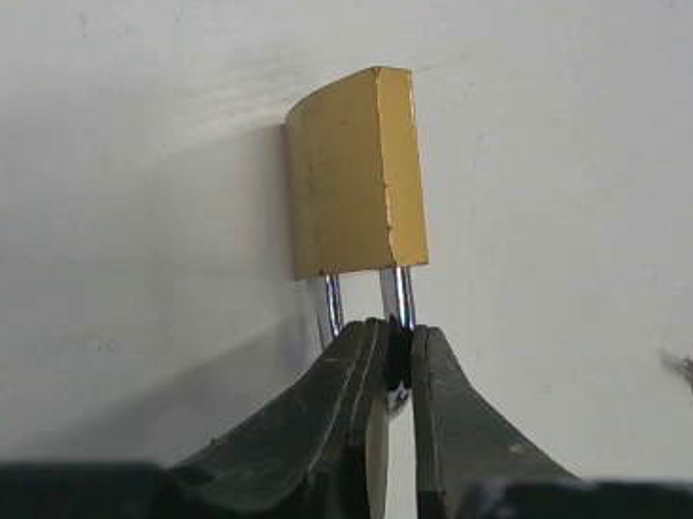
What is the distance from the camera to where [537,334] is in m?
0.236

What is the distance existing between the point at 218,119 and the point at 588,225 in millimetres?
144

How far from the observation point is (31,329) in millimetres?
149

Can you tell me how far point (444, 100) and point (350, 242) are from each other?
8.5 centimetres

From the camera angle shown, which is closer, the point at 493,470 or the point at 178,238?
the point at 493,470

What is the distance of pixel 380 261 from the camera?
0.485 ft

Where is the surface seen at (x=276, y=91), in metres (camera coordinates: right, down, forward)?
(-0.017, -0.042, 0.186)

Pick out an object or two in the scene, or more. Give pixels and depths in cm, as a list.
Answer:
- small brass padlock [359, 176]: 15.1 cm

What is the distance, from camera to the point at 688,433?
0.286 meters

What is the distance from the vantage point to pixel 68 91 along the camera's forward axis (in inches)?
6.18

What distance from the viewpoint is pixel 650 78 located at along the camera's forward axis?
0.965ft

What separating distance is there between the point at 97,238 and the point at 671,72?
0.831 feet

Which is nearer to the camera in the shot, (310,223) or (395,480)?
(310,223)

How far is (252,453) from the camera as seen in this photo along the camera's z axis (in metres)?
0.083

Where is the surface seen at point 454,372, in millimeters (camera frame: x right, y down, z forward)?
(16, 17, 111)

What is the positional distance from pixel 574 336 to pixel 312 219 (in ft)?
0.409

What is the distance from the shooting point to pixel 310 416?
0.311 ft

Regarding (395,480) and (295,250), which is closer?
(295,250)
